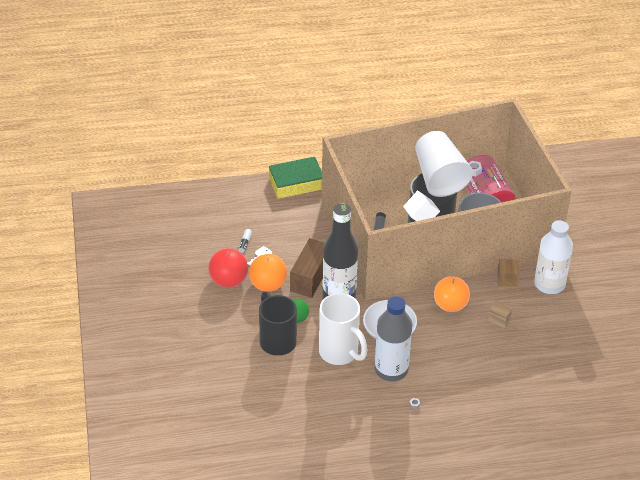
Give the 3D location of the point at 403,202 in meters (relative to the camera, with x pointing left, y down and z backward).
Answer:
(-0.159, -0.072, -2.924)

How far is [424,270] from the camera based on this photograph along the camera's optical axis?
9.003ft

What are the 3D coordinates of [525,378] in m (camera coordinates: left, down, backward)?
(-0.353, 0.238, -2.635)

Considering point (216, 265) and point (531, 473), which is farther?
point (216, 265)

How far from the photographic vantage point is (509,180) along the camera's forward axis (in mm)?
2970

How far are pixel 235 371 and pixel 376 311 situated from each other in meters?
0.278

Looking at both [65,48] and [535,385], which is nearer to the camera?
[535,385]

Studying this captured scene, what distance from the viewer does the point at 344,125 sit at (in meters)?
4.043

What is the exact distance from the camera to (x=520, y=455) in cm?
252.3

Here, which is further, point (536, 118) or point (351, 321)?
point (536, 118)

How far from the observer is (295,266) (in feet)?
8.982

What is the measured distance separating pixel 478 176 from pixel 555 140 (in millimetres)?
1189

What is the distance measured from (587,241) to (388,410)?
0.554 metres

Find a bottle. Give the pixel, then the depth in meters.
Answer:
[393,341], 2.550 meters

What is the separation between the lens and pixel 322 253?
2.761 m

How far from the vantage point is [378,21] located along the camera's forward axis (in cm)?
435.0

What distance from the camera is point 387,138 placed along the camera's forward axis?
2844 mm

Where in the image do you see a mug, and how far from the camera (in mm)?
(277, 324), 2602 mm

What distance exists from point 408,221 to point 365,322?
256mm
